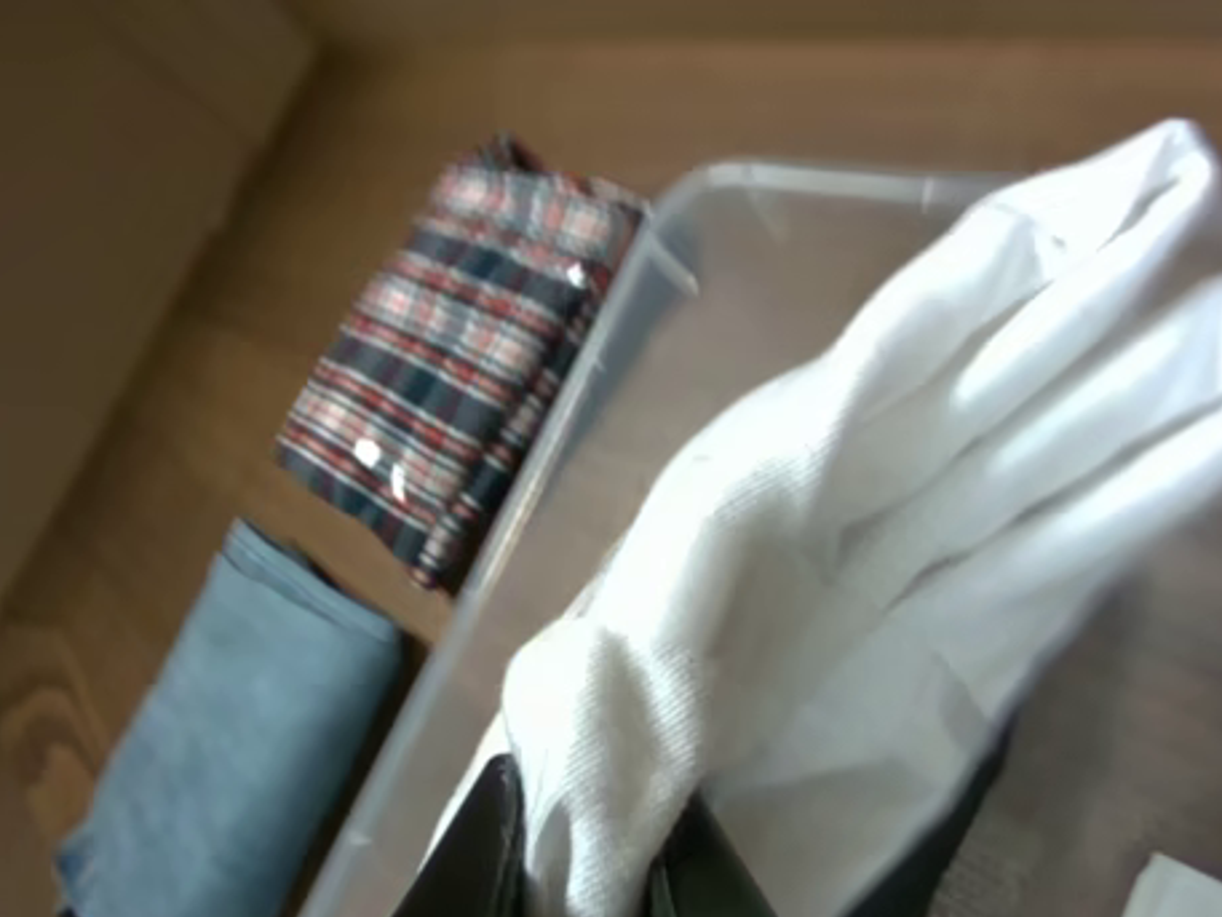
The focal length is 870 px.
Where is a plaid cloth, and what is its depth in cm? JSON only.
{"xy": [413, 423], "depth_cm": 44.3}
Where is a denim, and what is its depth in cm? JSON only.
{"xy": [228, 765], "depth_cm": 43.7}
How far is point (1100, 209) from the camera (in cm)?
12.3
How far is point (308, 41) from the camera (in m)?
0.789
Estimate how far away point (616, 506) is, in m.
0.416
